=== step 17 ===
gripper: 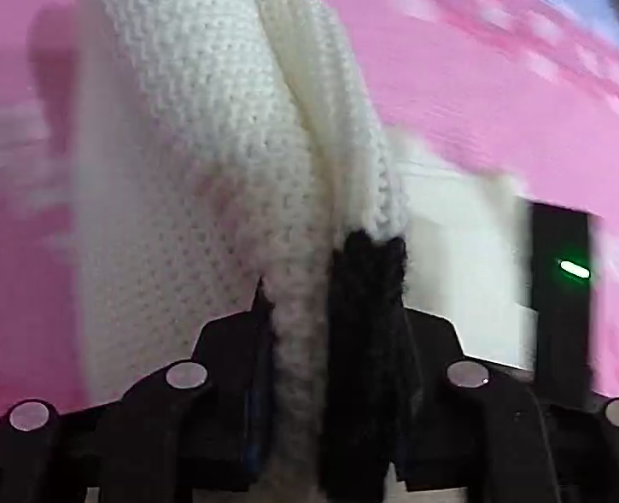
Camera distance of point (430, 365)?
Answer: I'd say 8.5 cm.
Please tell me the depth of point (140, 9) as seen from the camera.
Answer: The depth is 11.4 cm.
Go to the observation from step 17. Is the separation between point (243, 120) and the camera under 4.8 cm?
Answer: no
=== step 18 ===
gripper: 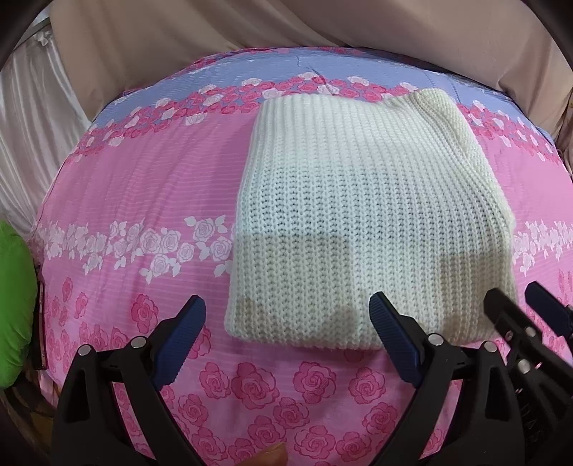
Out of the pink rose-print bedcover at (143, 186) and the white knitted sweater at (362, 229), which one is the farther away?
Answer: I think the pink rose-print bedcover.
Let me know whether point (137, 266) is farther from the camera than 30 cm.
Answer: no
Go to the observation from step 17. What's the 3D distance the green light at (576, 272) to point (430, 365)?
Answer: Straight line: 13.9 cm.
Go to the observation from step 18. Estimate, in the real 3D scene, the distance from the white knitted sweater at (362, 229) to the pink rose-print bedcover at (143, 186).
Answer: My estimate is 24.2 cm.
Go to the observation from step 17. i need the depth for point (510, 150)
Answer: I'd estimate 41.7 cm.
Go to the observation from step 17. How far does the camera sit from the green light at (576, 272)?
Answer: 19.3 cm or so.
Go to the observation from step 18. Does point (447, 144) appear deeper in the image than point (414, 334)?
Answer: yes
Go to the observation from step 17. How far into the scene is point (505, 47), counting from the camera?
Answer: Its depth is about 45.0 cm.
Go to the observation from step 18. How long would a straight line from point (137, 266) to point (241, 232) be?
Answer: Approximately 12.5 cm.
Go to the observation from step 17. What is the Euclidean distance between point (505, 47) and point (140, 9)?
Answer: ~42.9 cm
